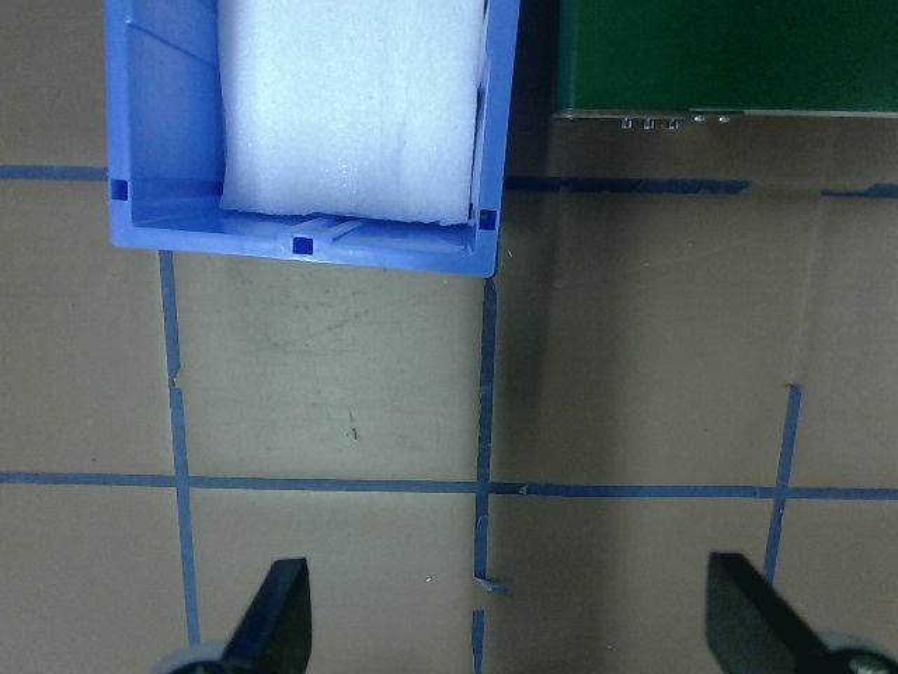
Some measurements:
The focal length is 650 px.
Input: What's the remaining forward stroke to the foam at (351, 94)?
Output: Something like 28.2 cm.
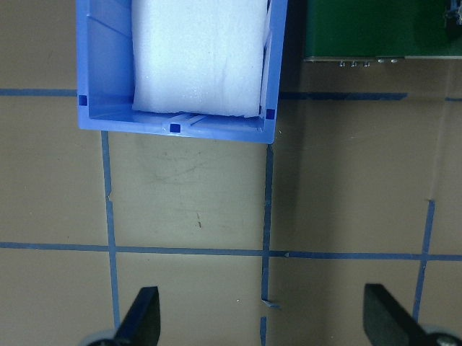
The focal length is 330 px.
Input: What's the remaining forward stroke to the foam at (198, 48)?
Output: Something like 28.3 cm.
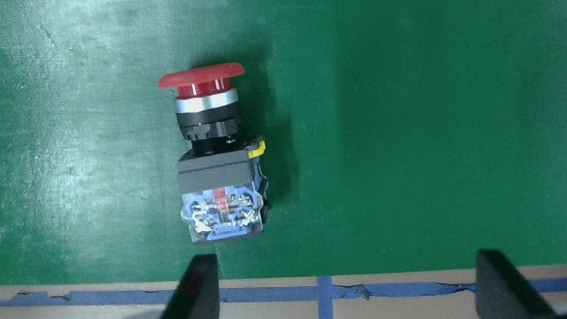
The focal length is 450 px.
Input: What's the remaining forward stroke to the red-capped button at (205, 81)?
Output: Something like 5.1 cm.
